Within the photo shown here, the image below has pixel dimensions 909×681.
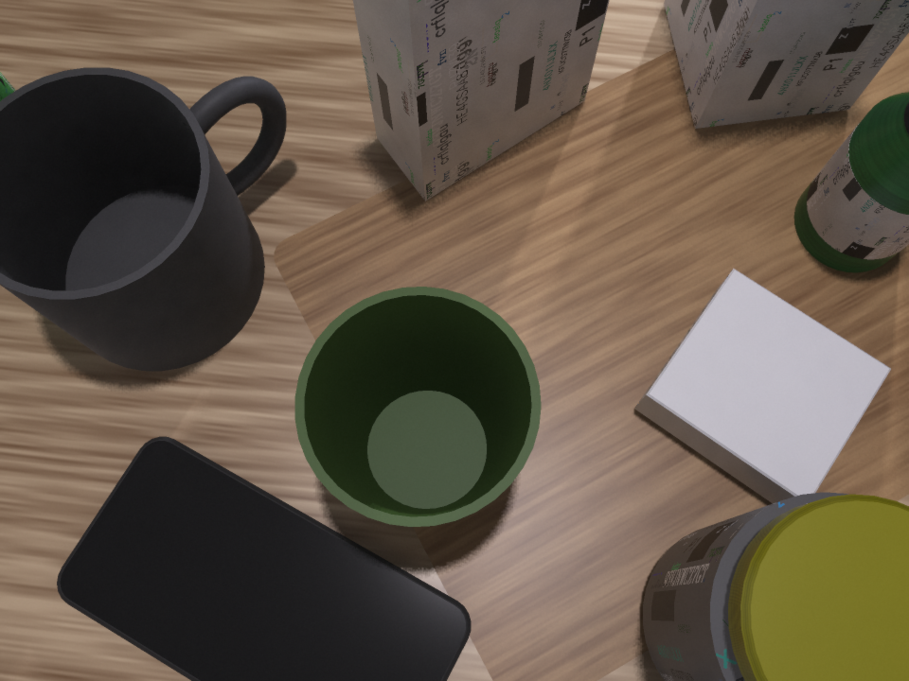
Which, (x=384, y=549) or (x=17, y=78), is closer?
(x=384, y=549)

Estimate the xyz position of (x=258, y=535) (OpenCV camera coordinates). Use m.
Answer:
(-0.076, 0.076, 0.337)

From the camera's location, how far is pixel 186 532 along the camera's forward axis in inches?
13.30

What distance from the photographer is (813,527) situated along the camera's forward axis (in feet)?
0.749

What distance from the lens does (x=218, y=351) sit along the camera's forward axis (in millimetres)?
369

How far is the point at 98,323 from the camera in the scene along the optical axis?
30.7cm

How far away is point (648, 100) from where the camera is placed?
15.89 inches

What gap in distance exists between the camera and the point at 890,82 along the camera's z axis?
40.6 centimetres

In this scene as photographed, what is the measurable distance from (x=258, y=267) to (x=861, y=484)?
0.863ft

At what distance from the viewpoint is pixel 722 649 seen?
0.237m

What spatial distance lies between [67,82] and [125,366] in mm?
116

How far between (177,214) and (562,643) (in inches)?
9.56

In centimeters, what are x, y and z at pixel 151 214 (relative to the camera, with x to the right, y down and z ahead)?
(-13.3, -5.6, 38.4)

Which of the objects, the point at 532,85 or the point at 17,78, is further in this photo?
the point at 17,78

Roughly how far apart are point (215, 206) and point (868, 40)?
0.264 m

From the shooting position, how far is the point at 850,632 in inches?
8.68

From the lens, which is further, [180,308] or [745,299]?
[745,299]
